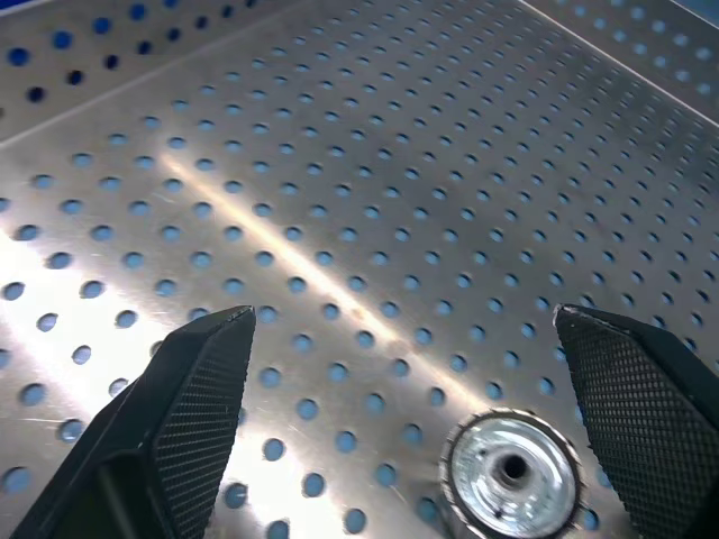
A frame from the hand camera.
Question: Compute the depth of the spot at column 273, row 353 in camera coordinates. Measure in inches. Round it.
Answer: about 7 in

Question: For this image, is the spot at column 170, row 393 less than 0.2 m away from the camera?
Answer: yes

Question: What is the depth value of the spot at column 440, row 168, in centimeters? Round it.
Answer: about 25 cm

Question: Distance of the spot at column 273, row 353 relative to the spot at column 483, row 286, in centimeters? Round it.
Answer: about 11 cm

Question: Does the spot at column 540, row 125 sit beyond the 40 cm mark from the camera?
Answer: no

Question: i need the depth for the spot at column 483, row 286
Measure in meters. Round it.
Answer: about 0.22 m

